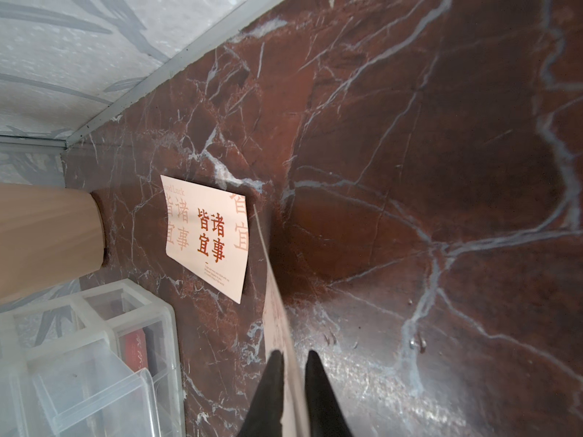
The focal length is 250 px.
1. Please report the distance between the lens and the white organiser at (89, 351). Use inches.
10.4
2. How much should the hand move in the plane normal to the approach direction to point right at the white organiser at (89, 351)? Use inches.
left 8.6, down 5.8
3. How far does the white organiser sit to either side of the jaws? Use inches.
left 8.6
